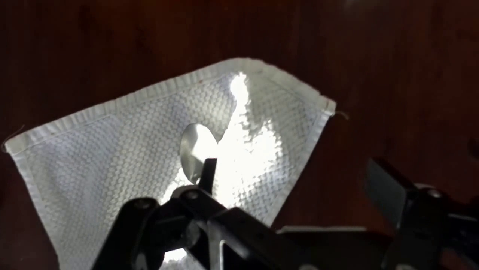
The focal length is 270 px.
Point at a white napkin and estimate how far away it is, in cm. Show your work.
Location: (97, 159)
Opposite edges: (37, 212), (331, 115)
Span in the image = sqrt((331 - 37)**2 + (212 - 115)**2) = 310 px
Actual span ~ 26.2 cm
Depth = focal length * actual span / span in the image = 270 * 26.2 / 310 = 22.8 cm
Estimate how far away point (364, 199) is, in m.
0.217
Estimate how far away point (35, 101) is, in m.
0.238
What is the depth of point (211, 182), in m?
0.130
